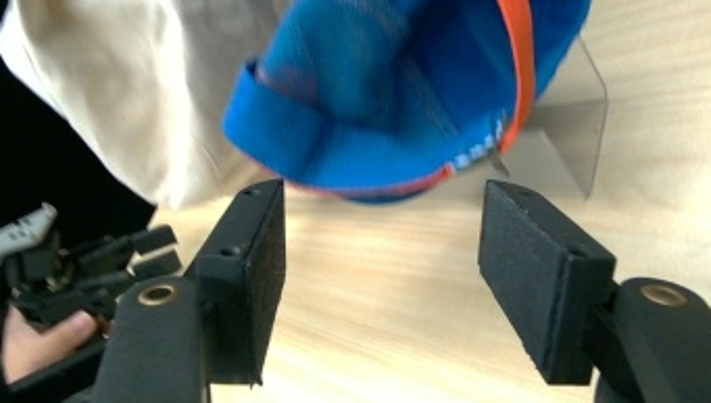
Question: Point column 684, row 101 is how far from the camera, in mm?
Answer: Estimated at 230 mm.

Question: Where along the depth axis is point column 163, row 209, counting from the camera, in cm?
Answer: Close to 62.4 cm.

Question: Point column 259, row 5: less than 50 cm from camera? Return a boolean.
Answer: true

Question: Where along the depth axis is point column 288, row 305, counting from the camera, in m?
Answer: Looks like 0.363 m.

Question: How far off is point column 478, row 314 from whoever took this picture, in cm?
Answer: I'd say 25.4 cm.

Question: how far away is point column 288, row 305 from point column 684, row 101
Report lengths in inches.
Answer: About 11.4 in, straight-line.

